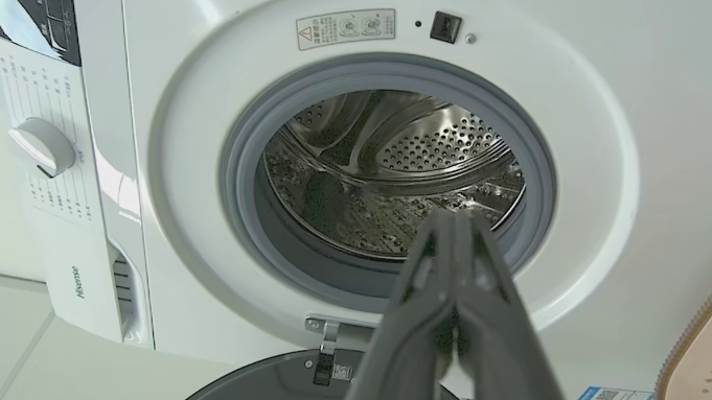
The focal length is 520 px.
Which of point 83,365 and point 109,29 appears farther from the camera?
point 83,365

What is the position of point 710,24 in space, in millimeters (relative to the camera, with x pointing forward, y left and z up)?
(362, -275, 139)

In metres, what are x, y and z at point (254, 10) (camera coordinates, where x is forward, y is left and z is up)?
(0.415, 0.077, 0.146)

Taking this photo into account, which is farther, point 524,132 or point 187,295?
point 187,295

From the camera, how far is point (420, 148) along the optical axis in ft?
3.085

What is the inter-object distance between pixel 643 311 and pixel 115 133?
0.597 metres

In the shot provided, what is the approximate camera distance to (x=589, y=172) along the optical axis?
0.483 m

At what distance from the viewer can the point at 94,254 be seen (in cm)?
62.1

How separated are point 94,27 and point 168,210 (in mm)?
195

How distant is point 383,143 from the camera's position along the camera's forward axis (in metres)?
0.946

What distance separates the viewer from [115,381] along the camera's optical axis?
151.0 centimetres

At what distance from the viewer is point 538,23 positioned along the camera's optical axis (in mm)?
384

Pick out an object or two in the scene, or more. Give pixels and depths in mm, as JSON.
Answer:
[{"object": "white dial", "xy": [43, 144], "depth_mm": 513}, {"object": "small brand name", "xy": [77, 282], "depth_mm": 662}]

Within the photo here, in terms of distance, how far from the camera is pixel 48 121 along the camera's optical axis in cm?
51.4

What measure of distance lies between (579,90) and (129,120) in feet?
1.305

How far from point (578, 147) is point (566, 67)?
0.284ft

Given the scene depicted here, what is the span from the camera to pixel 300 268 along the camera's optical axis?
0.626 m

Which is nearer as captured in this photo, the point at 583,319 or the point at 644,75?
the point at 644,75
